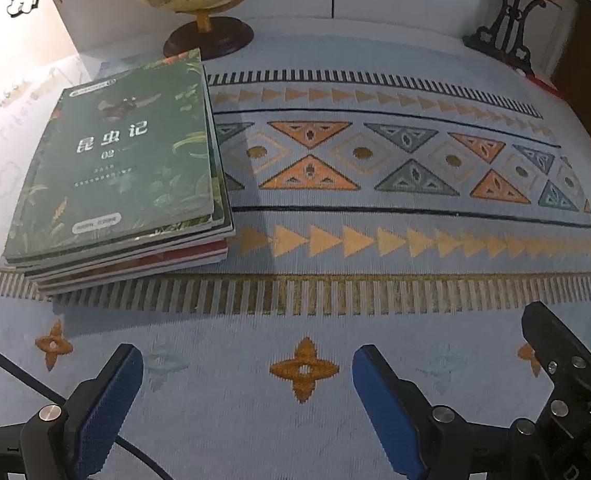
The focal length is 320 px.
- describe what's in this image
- A wrist-camera view of a blue-grey surface with orange and dark geometric patterns, a stack of books or sleeves, some partly visible objects along the far edge, and black gripper parts in the foreground.
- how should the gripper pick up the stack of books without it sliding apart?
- Grip the whole stack, keep it level
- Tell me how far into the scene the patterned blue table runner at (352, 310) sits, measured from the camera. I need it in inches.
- Around 8.6in.
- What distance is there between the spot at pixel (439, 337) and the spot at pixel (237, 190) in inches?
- Around 7.8in.
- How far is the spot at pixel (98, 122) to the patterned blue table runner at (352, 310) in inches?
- Around 10.4in.
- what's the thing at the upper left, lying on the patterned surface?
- It's a stack of flat books or sleeves with a dark green cover on top.
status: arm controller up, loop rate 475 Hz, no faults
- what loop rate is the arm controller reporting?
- 475 Hz
